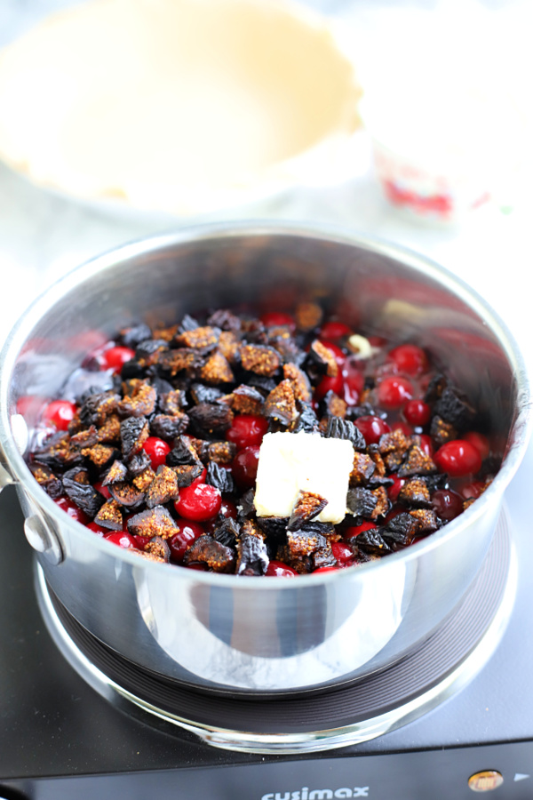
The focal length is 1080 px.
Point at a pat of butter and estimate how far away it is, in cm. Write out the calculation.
Location: (303, 473)
Edges: (257, 477), (352, 468)
Size in the image = sqrt((352 - 257)**2 + (477 - 468)**2) = 95 px
Physical size ~ 3.3 cm
Depth = focal length * physical size / size in the image = 1080 * 3.3 / 95 = 37.5 cm
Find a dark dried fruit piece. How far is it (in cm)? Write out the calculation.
Location: (83, 491)
Edges: (68, 470), (97, 513)
Size in the image = sqrt((97 - 68)**2 + (513 - 470)**2) = 52 px
Physical size ~ 1.8 cm
Depth = focal length * physical size / size in the image = 1080 * 1.8 / 52 = 37.4 cm
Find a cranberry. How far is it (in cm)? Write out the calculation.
Location: (457, 458)
Edges: (433, 455), (481, 460)
Size in the image = sqrt((481 - 433)**2 + (460 - 455)**2) = 48 px
Physical size ~ 1.8 cm
Depth = focal length * physical size / size in the image = 1080 * 1.8 / 48 = 40.5 cm
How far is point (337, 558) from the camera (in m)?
0.37
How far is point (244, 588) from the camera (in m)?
0.30
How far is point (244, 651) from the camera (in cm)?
32.8
